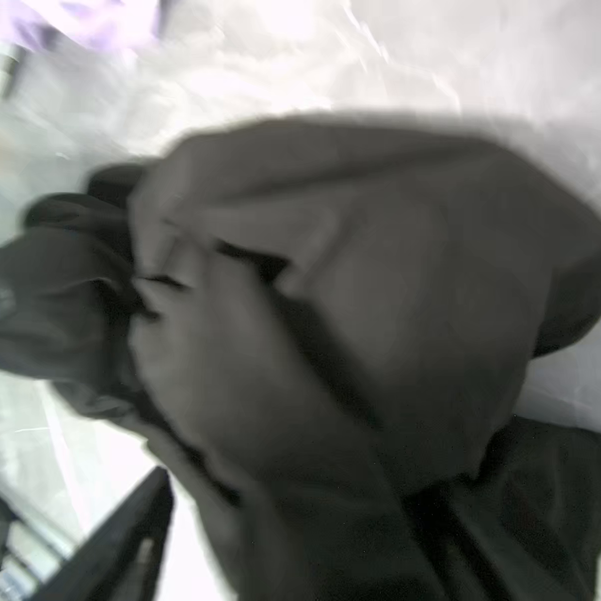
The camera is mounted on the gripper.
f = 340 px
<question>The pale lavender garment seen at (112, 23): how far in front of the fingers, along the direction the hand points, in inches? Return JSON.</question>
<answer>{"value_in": 11.7}</answer>
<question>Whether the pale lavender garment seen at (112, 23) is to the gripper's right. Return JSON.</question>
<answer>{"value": false}</answer>
